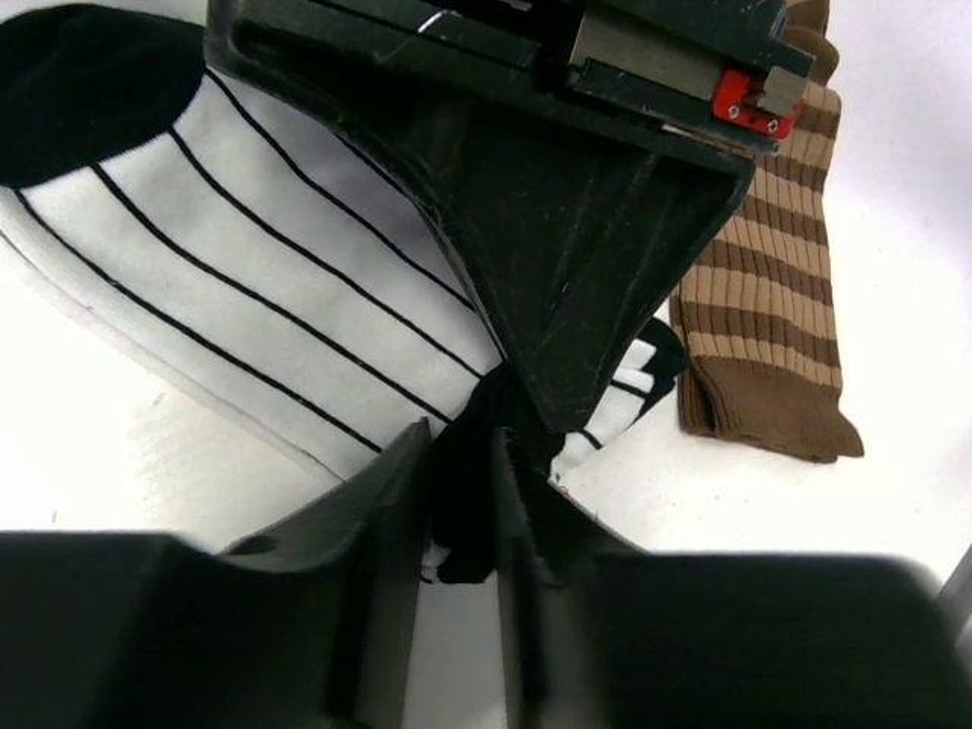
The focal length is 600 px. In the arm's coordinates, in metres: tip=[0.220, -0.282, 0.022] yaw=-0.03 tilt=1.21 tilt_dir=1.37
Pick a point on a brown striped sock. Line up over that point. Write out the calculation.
Brown striped sock: pixel (761, 386)
Where the gripper would land: (459, 439)
Offset right in the image ≈ 0.109 m
Offset up in the image ≈ 0.027 m
Image right, in the arm's axes = (cos(yaw), sin(yaw)) = (cos(-0.03), sin(-0.03)) = (1.000, -0.030)
Image up, in the arm's axes = (-sin(yaw), cos(yaw)) = (0.030, 1.000)
Move = offset right × image right + offset up × image up = 0.109 × (1.000, -0.030) + 0.027 × (0.030, 1.000) = (0.110, 0.024) m
Target = tip + move = (0.220, -0.282) + (0.110, 0.024) = (0.330, -0.258) m
Length of the move = √(0.110² + 0.024²) = 0.113 m
Already lined up (within 0.02 m)? 0.113 ≥ 0.02, so no
